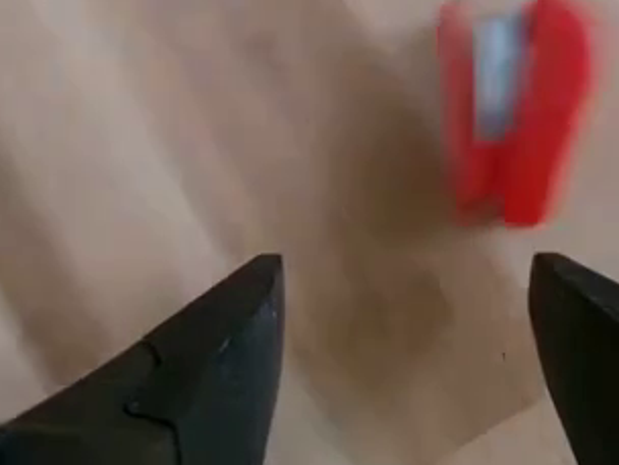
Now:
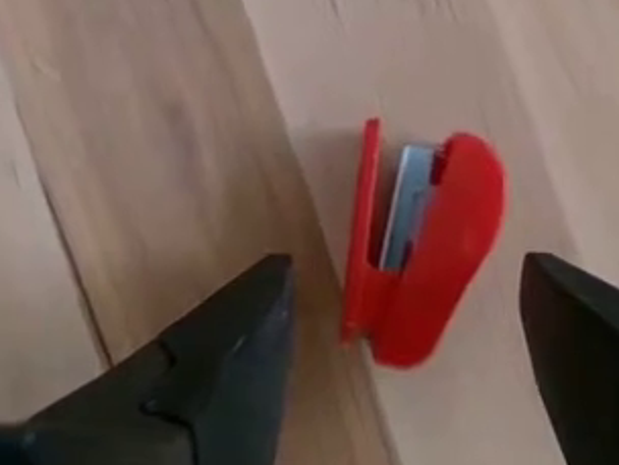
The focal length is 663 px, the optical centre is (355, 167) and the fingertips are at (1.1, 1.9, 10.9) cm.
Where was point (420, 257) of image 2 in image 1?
[522, 120]
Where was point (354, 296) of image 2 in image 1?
[460, 172]
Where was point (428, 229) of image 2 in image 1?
[526, 90]
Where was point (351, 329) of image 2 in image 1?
[464, 200]
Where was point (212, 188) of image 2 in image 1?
[309, 107]
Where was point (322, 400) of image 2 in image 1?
[452, 273]
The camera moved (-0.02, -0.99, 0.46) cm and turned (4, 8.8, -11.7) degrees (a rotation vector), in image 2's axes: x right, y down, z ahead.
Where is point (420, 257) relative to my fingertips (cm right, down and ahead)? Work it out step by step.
Same point in image 1: (522, 120)
Lens distortion: small
Without the rotation = (522, 120) rotated by (-4, -8.8, 11.7) degrees = (419, 190)
Shift in y = 190 − 257 = -67 px
Pixels from centre = 190 − 167 = 23 px
Depth = (focal length × move down − pixels from centre × move ahead) ÷ shift = (663 × (-0.99) − 23 × 0.46) ÷ (-67) = (-656.37 − 10.58) ÷ (-67) = -666.95 ÷ (-67) = 10.0 cm
Right of the camera = (x − centre x) × depth ÷ focal length = (420 − 355) × 10.0 ÷ 663 = 1.0 cm
Down from the camera = (y − centre y) × depth ÷ focal length = (257 − 167) × 10.0 ÷ 663 = 1.4 cm
From the fingertips = (right, down, depth) − fingertips = (1.0, 1.4, 10.0) − (1.1, 1.9, 10.9) = (-0.1, -0.5, -0.9) cm
Would the fingertips close on that exact spot? yes
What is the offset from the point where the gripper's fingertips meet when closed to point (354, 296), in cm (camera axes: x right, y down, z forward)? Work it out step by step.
Same point in image 1: (460, 172)
Lens distortion: small
Without the rotation = (460, 172) rotated by (-4, -8.8, 11.7) degrees = (350, 229)
Shift in y = 229 − 296 = -67 px
Pixels from centre = 229 − 167 = 62 px
Depth = (focal length × move down − pixels from centre × move ahead) ÷ shift = (663 × (-0.99) − 62 × 0.46) ÷ (-67) = (-656.37 − 28.52) ÷ (-67) = -684.89 ÷ (-67) = 10.2 cm
Right of the camera = (x − centre x) × depth ÷ focal length = (354 − 355) × 10.2 ÷ 663 = 0.0 cm
Down from the camera = (y − centre y) × depth ÷ focal length = (296 − 167) × 10.2 ÷ 663 = 2.0 cm
From the fingertips = (right, down, depth) − fingertips = (0.0, 2.0, 10.2) − (1.1, 1.9, 10.9) = (-1.1, 0.1, -0.7) cm
Would the fingertips close on that exact spot? yes
